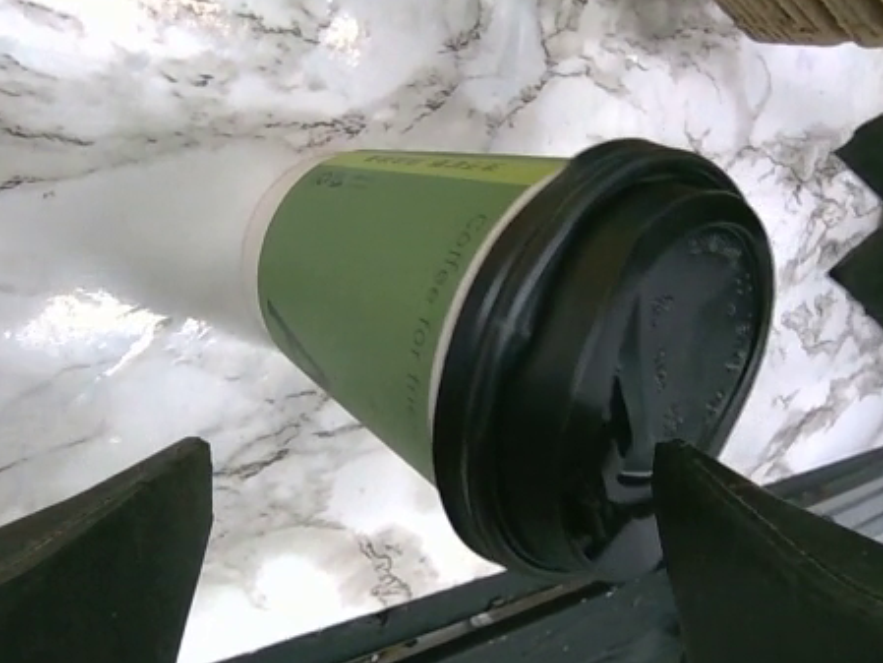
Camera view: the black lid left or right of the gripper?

right

